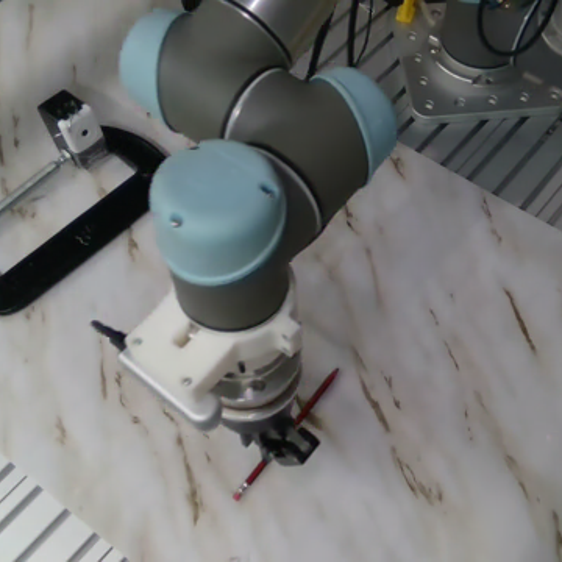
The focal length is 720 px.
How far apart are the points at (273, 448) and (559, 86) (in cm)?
59.4
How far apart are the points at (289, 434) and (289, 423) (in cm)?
0.9
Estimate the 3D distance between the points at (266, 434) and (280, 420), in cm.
4.7
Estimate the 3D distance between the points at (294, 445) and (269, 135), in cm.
29.9
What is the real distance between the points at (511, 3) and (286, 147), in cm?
59.0
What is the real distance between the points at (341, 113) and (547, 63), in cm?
54.5
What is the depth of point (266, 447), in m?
0.656
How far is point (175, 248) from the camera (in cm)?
39.6
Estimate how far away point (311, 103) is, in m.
0.459
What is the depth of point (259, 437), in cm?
63.6
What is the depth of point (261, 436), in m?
0.637
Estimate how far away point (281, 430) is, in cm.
61.5
